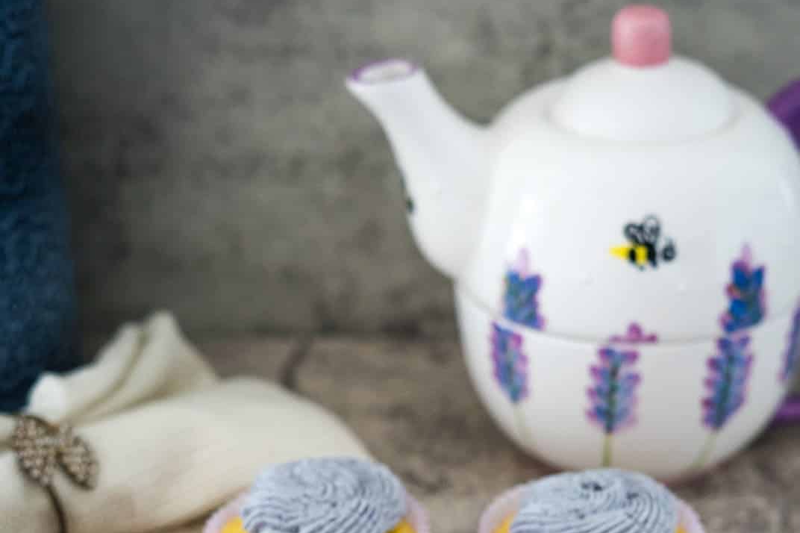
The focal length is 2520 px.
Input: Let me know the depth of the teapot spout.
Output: 83.3 centimeters
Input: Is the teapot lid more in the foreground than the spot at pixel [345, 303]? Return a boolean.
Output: true
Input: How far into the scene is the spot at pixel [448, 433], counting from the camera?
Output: 92.4 centimeters
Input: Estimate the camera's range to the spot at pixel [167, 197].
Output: 96.9 centimeters
